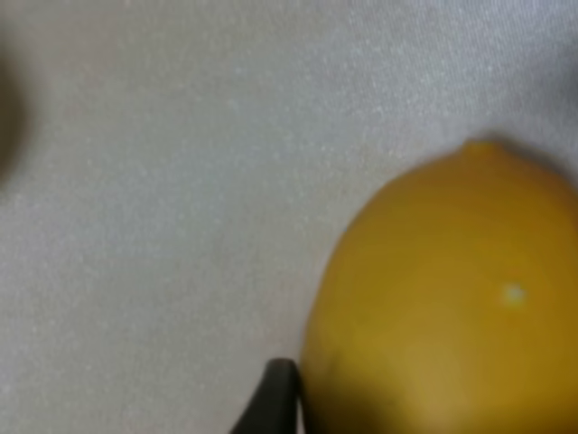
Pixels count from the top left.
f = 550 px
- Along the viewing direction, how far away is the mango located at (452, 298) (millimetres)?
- around 95 millimetres
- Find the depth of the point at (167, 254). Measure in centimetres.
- around 14.6 centimetres
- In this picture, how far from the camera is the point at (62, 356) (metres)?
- around 0.152 metres
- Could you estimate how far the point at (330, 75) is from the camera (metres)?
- around 0.138 metres
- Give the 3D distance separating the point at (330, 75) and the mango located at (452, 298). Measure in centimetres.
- around 6.9 centimetres
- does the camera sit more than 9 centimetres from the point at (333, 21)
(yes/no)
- yes
